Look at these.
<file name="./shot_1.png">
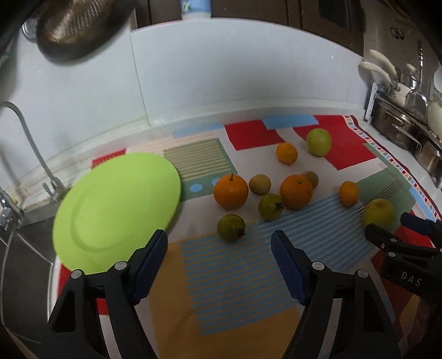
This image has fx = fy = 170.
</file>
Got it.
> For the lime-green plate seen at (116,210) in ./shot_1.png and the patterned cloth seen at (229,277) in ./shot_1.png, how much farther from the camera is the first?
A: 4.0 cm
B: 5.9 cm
B
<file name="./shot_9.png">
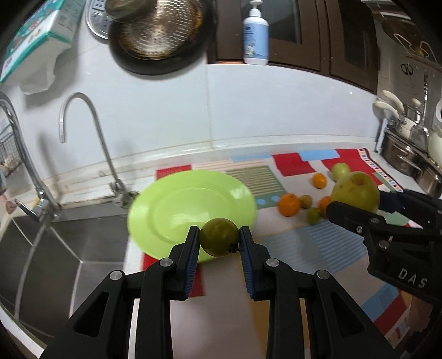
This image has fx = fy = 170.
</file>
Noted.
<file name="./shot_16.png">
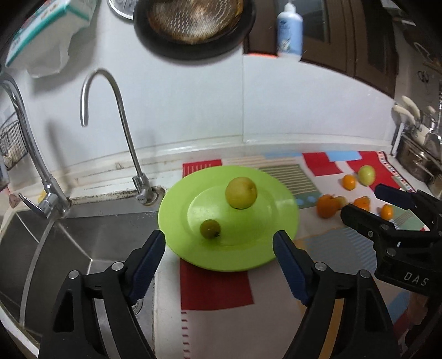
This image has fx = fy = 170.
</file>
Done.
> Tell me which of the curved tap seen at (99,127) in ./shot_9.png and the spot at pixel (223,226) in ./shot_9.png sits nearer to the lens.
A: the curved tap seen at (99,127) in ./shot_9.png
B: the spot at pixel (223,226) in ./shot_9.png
B
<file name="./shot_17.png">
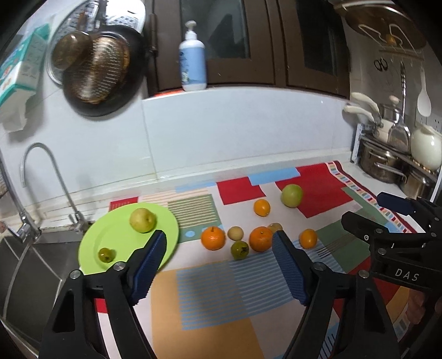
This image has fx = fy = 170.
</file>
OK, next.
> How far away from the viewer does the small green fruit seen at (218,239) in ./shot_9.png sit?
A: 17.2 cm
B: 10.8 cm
B
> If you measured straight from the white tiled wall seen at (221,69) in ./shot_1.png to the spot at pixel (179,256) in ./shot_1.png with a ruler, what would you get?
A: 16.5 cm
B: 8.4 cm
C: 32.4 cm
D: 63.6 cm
C
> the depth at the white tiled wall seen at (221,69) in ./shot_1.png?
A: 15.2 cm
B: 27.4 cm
B
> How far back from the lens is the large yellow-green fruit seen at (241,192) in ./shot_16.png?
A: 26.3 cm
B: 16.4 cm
A
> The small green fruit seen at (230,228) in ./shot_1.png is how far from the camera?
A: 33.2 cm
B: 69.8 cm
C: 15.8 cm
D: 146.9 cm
C
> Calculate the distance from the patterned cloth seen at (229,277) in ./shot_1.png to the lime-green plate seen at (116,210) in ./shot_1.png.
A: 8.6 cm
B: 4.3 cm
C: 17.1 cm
C
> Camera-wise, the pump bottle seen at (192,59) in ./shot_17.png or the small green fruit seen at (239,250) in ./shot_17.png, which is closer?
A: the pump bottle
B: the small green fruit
B
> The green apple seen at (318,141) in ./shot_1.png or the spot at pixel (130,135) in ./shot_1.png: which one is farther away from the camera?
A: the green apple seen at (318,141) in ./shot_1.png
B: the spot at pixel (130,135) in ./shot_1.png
B
